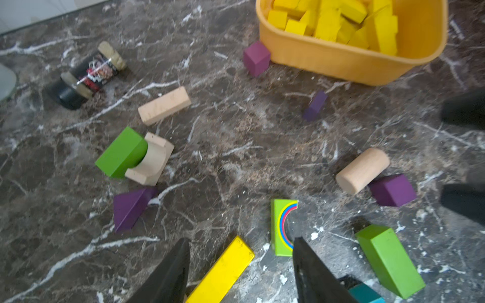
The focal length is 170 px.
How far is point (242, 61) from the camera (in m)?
0.286
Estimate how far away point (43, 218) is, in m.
0.232
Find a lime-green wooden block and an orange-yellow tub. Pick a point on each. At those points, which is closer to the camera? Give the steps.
Lime-green wooden block: pixel (391, 263), depth ≈ 18.6 cm
Orange-yellow tub: pixel (351, 63), depth ≈ 23.0 cm
Comparison: 18.6 < 23.0
Closer: lime-green wooden block
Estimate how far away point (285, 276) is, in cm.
21.0
